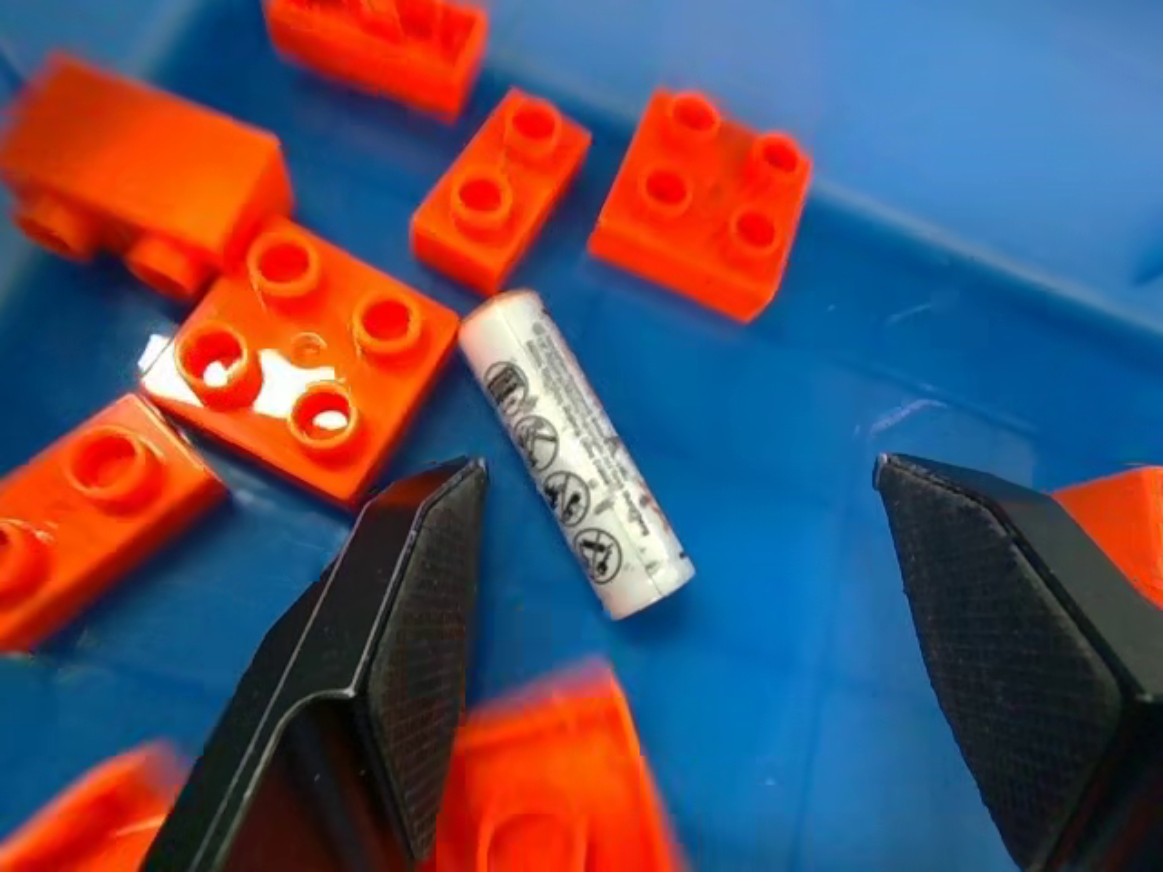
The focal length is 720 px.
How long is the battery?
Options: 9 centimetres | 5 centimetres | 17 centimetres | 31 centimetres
5 centimetres

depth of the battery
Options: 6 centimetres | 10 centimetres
10 centimetres

